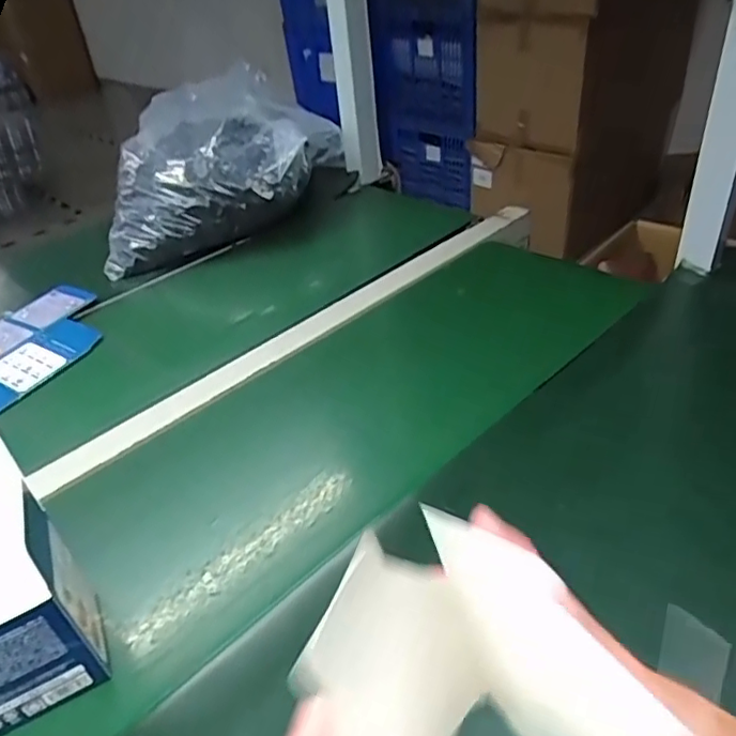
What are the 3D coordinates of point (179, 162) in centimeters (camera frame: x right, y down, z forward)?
(-25.2, -27.5, 82.8)

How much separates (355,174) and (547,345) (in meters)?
0.43

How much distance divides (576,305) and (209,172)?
513 mm

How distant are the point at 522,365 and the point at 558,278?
129 mm

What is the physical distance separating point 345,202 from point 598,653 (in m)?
0.91

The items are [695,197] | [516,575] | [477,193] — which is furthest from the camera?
[477,193]

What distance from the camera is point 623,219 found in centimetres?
239.7

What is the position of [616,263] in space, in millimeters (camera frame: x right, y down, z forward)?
(529, -222, 1320)

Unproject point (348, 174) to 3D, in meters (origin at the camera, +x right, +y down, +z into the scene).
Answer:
(-0.033, -0.322, 1.036)

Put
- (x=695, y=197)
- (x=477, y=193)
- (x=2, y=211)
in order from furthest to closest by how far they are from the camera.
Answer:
(x=2, y=211) → (x=477, y=193) → (x=695, y=197)

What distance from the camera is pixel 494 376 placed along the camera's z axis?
34.01 inches

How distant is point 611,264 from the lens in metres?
1.31

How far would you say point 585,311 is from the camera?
2.664 feet

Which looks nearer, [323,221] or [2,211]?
[323,221]

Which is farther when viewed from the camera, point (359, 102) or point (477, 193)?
point (477, 193)

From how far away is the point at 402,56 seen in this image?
6.250 ft

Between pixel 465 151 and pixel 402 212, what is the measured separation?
1080 millimetres

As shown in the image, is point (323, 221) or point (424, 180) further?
point (424, 180)

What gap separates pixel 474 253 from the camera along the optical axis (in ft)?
2.60

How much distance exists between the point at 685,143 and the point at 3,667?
2.48 m

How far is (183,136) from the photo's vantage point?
87.3 centimetres

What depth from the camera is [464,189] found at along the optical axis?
2.21 m

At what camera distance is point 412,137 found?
2.20 m
